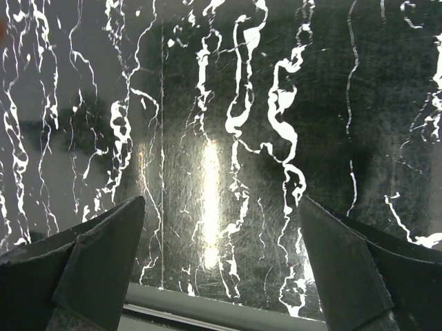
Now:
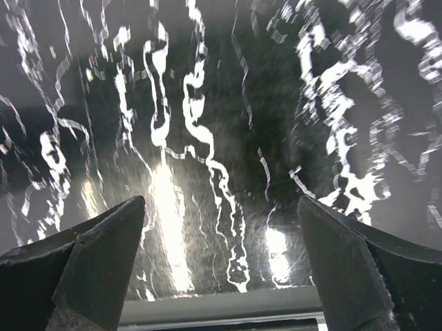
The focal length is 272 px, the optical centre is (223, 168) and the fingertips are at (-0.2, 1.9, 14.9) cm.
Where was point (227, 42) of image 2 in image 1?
[340, 25]
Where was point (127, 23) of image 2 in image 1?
out of view
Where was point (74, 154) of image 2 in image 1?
[140, 125]
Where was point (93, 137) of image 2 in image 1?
[163, 111]
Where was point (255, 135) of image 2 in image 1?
[350, 144]
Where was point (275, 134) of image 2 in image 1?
[376, 146]
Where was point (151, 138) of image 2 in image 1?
[225, 125]
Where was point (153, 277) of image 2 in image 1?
[198, 273]
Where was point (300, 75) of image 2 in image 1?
[433, 76]
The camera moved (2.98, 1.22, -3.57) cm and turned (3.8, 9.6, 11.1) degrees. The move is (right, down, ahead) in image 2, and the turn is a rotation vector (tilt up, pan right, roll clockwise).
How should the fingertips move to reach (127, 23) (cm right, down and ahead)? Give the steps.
In image 1: out of view, so can't triangulate
Depth ≈ 27.9 cm
Right of the camera ≈ -10.0 cm
Down from the camera ≈ -15.1 cm
Offset = (right, down, depth) − fingertips = (-10.0, -15.1, 27.9) − (-0.2, 1.9, 14.9) = (-9.8, -17.0, 13.0) cm
Between the fingers? no
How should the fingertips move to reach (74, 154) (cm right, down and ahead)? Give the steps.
In image 1: (140, 125)
Lens distortion: small
Without the rotation = (140, 125) rotated by (-3.8, -9.6, -11.1) degrees = (82, 163)
Parallax in y = 163 − 154 = 9 px, too small to triangulate
Depth ≈ 29.8 cm
Right of the camera ≈ -16.6 cm
Down from the camera ≈ -1.5 cm
Offset = (right, down, depth) − fingertips = (-16.6, -1.5, 29.8) − (-0.2, 1.9, 14.9) = (-16.4, -3.4, 14.9) cm
Between the fingers? no
